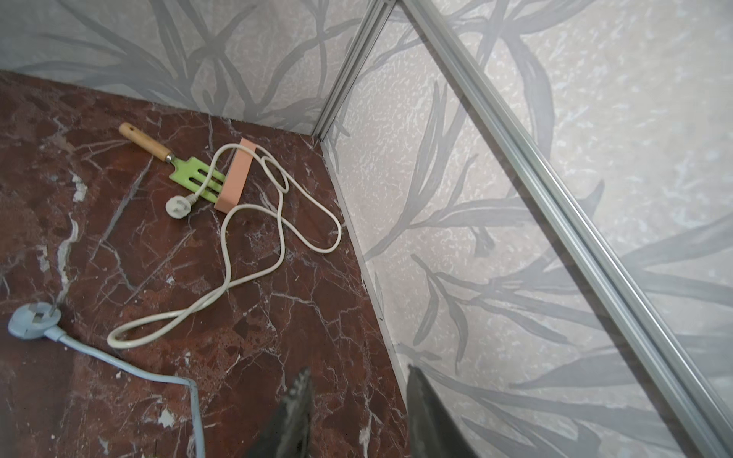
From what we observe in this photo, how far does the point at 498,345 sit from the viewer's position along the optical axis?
39.8 cm

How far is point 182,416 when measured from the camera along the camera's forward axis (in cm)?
33.2

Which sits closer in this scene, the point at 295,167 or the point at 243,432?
the point at 243,432

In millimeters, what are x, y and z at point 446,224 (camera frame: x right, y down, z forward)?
(159, -10, 464)

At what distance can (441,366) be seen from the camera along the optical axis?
0.480 metres

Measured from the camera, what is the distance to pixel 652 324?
25.0 centimetres

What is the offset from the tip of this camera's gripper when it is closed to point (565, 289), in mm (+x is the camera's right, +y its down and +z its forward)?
(266, 20, 235)

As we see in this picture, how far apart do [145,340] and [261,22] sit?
561 mm

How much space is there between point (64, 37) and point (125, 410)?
0.577 metres

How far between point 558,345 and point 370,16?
0.655 meters

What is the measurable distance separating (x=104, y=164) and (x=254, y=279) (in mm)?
300

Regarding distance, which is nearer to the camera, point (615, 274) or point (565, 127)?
point (615, 274)

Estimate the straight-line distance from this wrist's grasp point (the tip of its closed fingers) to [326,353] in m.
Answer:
0.409

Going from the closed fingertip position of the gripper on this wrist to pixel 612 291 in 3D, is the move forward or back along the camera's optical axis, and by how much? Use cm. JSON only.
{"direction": "forward", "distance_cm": 17.5}

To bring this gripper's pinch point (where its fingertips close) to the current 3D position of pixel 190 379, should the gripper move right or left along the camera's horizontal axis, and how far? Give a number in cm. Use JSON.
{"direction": "left", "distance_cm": 23.1}

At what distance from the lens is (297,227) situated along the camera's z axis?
0.566 metres

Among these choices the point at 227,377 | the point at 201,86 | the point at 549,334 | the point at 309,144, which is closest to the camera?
the point at 549,334

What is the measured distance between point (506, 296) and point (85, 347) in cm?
56.4

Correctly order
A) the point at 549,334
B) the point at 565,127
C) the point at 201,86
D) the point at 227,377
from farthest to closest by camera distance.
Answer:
the point at 201,86 > the point at 227,377 > the point at 549,334 > the point at 565,127

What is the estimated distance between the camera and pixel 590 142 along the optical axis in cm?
30.6

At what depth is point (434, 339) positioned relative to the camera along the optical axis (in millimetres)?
490

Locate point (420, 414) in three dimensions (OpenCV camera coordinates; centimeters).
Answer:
(1.8, 4.9, 7.3)

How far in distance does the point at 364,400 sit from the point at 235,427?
0.692ft

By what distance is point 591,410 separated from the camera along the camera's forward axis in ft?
1.026

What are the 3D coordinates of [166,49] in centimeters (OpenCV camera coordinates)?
(-37.5, -33.2, 50.3)

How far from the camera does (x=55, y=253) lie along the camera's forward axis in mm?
344

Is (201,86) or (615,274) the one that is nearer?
(615,274)
